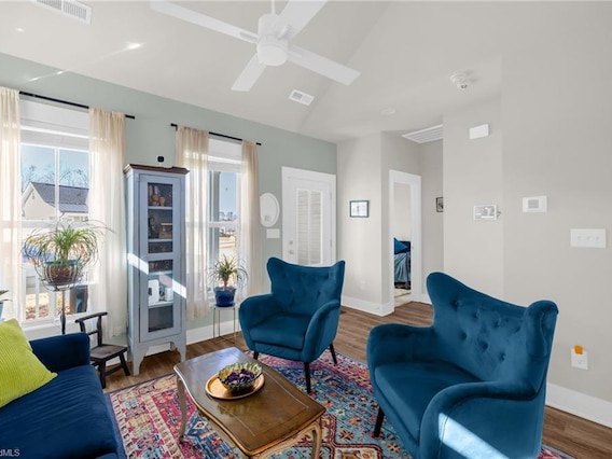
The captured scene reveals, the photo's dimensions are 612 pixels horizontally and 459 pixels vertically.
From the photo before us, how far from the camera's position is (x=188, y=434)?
6.41 feet

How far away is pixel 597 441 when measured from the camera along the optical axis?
1801 mm

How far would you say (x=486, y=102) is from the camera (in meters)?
3.25

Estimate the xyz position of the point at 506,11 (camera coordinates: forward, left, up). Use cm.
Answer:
(227, -157, 170)

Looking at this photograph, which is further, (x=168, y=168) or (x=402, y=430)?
(x=168, y=168)

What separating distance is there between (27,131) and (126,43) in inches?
44.8

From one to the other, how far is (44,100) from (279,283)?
2.63m

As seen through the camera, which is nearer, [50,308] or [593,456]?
[593,456]

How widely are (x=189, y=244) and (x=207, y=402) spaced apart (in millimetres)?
2203

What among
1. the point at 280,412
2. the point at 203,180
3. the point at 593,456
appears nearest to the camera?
the point at 280,412

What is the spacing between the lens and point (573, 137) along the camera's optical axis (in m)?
2.05

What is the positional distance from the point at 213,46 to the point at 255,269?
250 cm

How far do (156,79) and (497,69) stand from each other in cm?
327

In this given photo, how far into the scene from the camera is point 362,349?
10.6 ft

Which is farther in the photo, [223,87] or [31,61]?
[223,87]

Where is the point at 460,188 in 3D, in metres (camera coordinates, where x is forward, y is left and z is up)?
(3.51, -1.85, 0.50)

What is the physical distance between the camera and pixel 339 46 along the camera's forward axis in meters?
3.26

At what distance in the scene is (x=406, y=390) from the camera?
5.13 ft

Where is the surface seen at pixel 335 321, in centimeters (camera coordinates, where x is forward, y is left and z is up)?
(269, -27, -83)

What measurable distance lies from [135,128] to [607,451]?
4.48m

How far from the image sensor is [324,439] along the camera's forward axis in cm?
188

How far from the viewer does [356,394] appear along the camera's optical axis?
2.35 meters

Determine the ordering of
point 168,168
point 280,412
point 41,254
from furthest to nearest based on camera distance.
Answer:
point 168,168 > point 41,254 > point 280,412
